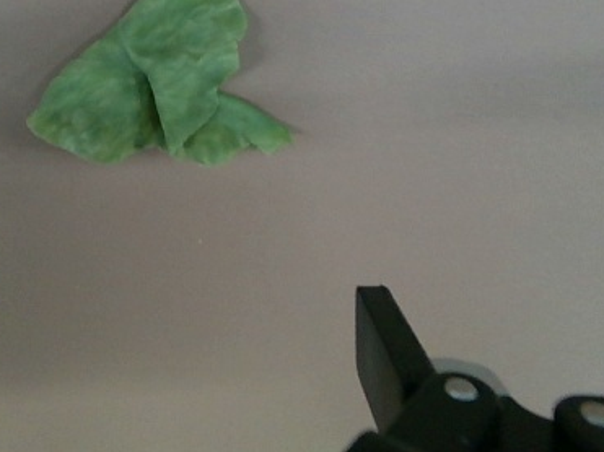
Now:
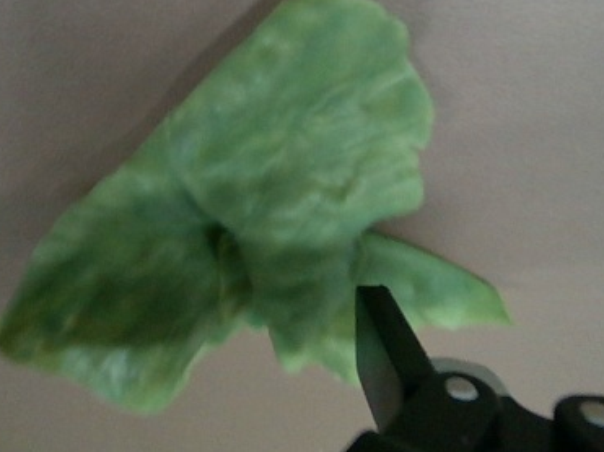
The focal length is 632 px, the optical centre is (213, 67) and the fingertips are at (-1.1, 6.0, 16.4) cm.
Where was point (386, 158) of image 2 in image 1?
[221, 42]
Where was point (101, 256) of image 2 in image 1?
[83, 84]
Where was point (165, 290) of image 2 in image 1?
[113, 104]
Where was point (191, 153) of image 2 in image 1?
[129, 33]
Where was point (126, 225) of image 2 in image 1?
[97, 69]
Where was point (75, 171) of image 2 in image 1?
[75, 47]
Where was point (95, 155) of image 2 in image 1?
[85, 37]
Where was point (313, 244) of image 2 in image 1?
[184, 81]
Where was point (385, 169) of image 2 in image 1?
[220, 47]
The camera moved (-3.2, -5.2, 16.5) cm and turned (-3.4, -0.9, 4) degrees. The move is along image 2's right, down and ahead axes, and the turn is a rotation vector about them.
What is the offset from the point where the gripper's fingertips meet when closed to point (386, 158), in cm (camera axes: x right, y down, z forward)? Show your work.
In image 1: (221, 42)
Lens distortion: small
With the camera's turn undone = (221, 42) rotated by (3.4, 0.9, -4) degrees = (228, 3)
Disparity in x = 228 - 386 = -158 px
Pixels from centre = 228 - 213 = 15 px
Depth = (focal length * move right - pixels from centre * move ahead) / disparity = (632 * (-3.2) - 15 * 16.5) / (-158) = (-2022.4 - 247.5) / (-158) = -2269.9 / (-158) = 14.4 cm
Right of the camera = (x - centre x) * depth / focal length = (386 - 213) * 14.4 / 632 = 3.9 cm
Down from the camera = (y - centre y) * depth / focal length = (158 - 67) * 14.4 / 632 = 2.1 cm
Offset = (right, down, depth) - fingertips = (3.9, 2.1, 14.4) - (-1.1, 6.0, 16.4) = (5.0, -3.9, -2.0) cm
Between the fingers? no
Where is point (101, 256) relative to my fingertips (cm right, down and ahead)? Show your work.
In image 1: (83, 84)
Lens distortion: small
With the camera's turn undone = (83, 84) rotated by (3.4, 0.9, -4) degrees = (94, 55)
Disparity in y = 55 - 256 = -201 px
Pixels from centre = 55 - 67 = -12 px
Depth = (focal length * move down - pixels from centre * move ahead) / disparity = (632 * (-5.2) - (-12) * 16.5) / (-201) = (-3286.4 - (-198)) / (-201) = -3088.4 / (-201) = 15.4 cm
Right of the camera = (x - centre x) * depth / focal length = (101 - 213) * 15.4 / 632 = -2.7 cm
Down from the camera = (y - centre y) * depth / focal length = (256 - 67) * 15.4 / 632 = 4.6 cm
Offset = (right, down, depth) - fingertips = (-2.7, 4.6, 15.4) - (-1.1, 6.0, 16.4) = (-1.6, -1.4, -1.0) cm
Between the fingers? maybe
